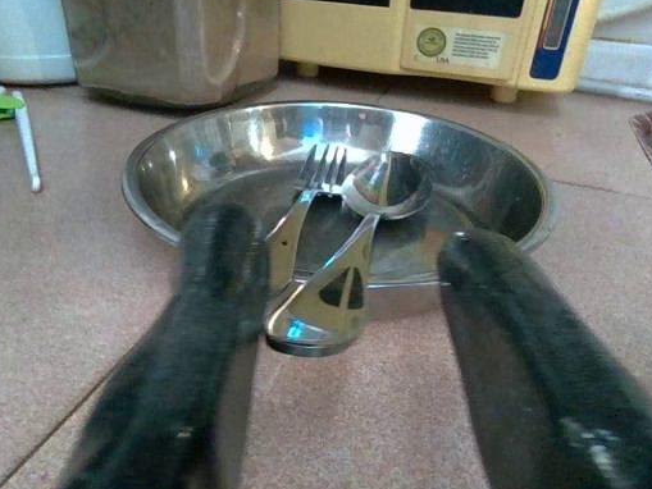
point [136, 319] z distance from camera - 16.6 centimetres
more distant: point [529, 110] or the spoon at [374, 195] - Point [529, 110]
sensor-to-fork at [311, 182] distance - 24.5 centimetres
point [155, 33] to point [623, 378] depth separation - 23.5 centimetres
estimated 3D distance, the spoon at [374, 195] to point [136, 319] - 12.1 centimetres
